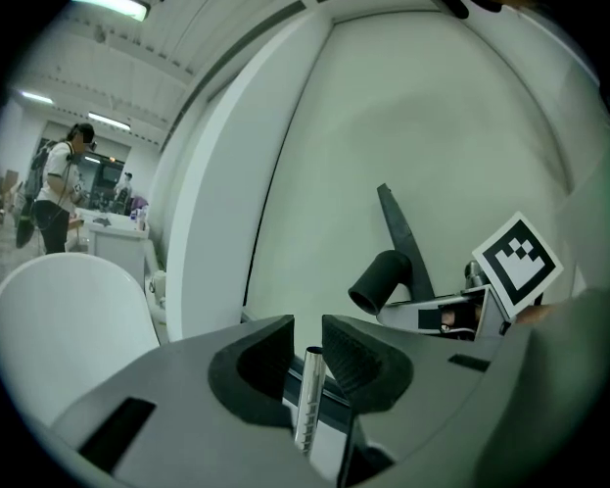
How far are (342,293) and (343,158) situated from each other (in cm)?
29.9

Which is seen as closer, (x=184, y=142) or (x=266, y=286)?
(x=266, y=286)

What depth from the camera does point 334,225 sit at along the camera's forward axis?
30.6 cm

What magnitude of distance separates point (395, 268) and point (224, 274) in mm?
406

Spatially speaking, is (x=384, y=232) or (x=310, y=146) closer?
(x=384, y=232)

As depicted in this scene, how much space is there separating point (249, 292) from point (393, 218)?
417 mm

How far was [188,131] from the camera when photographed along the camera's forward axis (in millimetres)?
1330

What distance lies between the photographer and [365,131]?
11.20 inches

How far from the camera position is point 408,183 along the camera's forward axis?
0.769ft

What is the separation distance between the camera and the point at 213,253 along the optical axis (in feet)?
1.138

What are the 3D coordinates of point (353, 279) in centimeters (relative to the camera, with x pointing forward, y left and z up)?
(27.3, -9.4, -6.9)

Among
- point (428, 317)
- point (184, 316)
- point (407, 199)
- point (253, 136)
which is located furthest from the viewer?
point (253, 136)

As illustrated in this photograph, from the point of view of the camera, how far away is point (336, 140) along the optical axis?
0.322 metres

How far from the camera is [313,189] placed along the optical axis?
1.120 feet

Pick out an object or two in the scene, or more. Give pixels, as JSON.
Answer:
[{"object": "person", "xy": [61, 184]}]

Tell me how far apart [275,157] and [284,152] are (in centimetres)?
3.6

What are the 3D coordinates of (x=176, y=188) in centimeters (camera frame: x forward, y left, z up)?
(109.0, 121.2, 52.1)

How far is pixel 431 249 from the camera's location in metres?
0.207
